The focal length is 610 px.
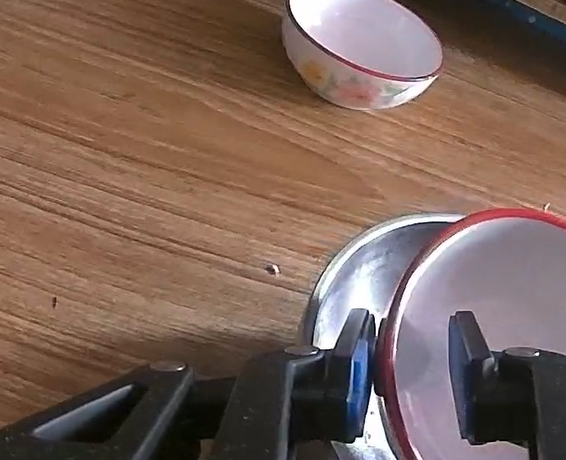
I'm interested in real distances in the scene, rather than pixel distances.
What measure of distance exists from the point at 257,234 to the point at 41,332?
0.092 m

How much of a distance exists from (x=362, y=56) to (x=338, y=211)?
0.347ft

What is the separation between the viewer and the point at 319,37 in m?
0.308

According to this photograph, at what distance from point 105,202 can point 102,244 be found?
0.062 feet

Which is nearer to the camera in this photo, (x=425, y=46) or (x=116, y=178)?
(x=116, y=178)

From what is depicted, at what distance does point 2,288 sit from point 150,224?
0.200 feet

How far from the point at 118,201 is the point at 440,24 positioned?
0.284m

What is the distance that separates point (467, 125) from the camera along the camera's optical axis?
33.3cm

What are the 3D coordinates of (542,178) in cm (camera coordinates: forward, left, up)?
(32.3, -14.5, 2.8)

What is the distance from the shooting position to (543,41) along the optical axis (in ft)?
1.496

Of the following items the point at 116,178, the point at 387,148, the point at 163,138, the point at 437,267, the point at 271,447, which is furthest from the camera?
the point at 387,148

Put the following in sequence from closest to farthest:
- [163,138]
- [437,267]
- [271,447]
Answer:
[271,447] → [437,267] → [163,138]

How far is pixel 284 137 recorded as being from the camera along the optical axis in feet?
0.910

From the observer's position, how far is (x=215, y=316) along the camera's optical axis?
0.679 feet

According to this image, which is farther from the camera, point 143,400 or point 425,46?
point 425,46

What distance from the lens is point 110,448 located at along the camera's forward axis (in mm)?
75

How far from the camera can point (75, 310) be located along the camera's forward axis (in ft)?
0.627

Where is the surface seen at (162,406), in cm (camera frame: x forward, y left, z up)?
(8.8, 1.9, -2.6)

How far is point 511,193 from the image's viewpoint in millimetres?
304

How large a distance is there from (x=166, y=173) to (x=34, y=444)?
175 millimetres

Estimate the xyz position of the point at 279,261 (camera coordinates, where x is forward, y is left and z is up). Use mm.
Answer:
(231, 2, -12)

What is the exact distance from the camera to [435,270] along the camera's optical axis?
0.145 meters
